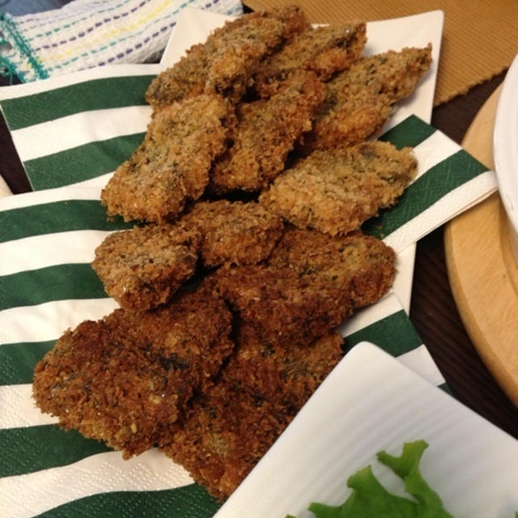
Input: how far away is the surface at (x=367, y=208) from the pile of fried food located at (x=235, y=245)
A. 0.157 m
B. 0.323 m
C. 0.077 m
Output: C
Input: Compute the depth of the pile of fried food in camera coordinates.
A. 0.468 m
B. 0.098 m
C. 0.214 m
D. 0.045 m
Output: A
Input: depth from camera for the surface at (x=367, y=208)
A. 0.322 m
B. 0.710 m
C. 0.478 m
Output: C
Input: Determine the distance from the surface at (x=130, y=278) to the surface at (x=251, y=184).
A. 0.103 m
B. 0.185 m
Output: A
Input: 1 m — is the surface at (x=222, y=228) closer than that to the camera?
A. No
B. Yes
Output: B
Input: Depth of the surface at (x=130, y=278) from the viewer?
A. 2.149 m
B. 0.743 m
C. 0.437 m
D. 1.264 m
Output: C
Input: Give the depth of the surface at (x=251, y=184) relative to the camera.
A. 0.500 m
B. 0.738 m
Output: A
